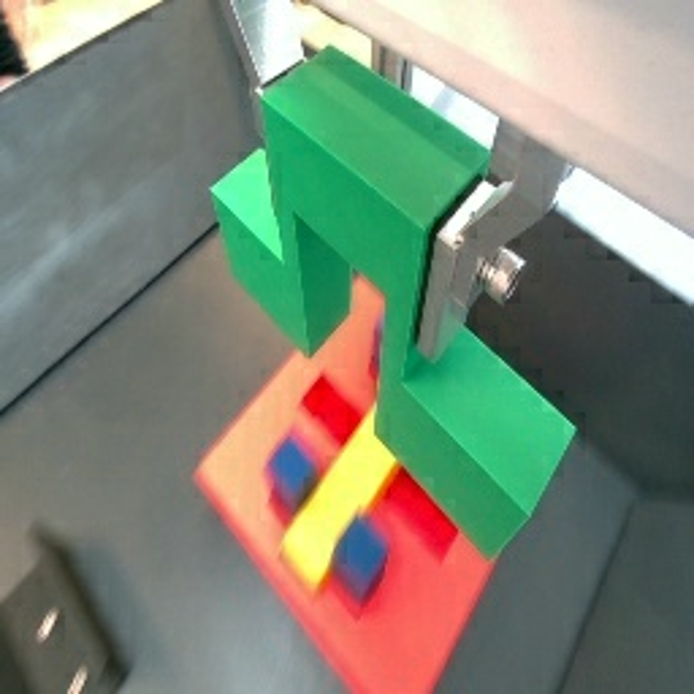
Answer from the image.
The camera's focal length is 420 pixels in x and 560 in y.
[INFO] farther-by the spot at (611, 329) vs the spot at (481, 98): 279 mm
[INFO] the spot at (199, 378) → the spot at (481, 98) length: 441 mm
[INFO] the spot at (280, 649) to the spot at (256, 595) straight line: 41 mm
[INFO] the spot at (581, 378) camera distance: 403 mm
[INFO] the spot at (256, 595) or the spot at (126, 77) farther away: the spot at (126, 77)
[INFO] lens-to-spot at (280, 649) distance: 361 mm
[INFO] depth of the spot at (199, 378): 473 mm
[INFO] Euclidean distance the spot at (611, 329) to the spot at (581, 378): 59 mm
